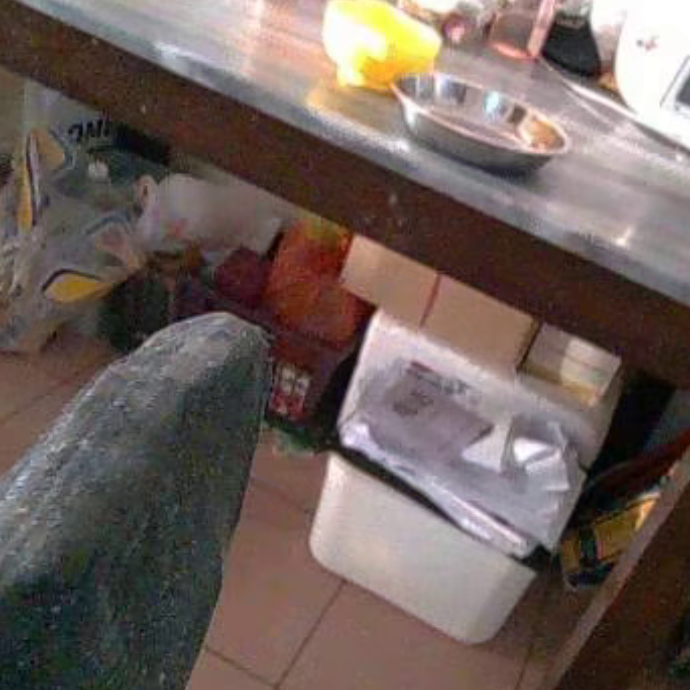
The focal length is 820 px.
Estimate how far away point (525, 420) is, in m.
1.167
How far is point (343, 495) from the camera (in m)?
1.106
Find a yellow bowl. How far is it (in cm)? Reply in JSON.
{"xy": [376, 43], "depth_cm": 69.6}
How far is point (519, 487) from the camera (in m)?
1.063
